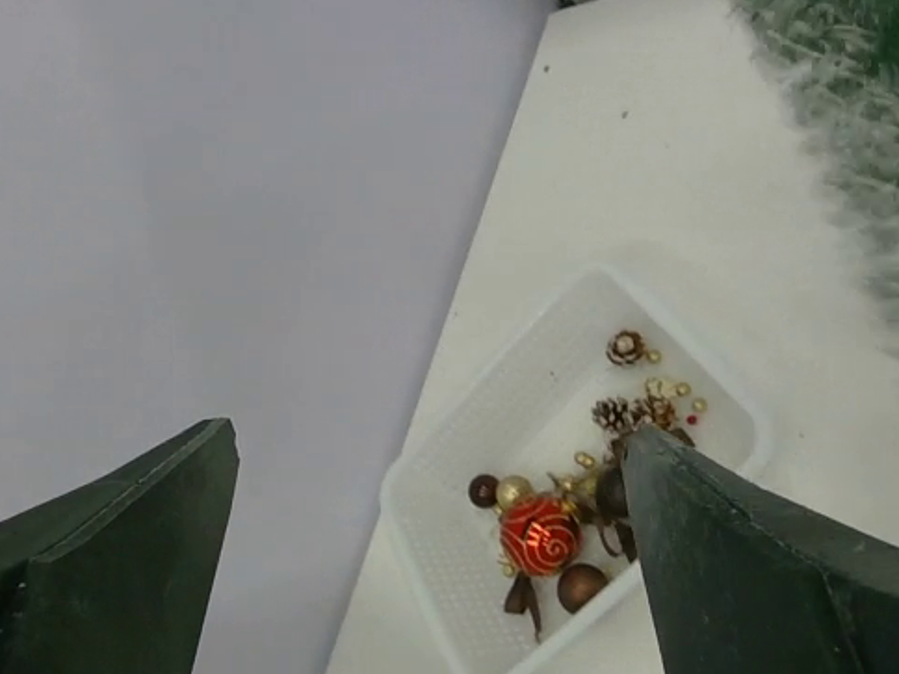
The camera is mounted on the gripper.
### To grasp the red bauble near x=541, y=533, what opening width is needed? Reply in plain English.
That'd be about 6.9 cm.

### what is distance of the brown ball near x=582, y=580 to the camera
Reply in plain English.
Somewhere near 64.6 cm.

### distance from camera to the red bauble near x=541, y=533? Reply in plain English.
About 66.2 cm.

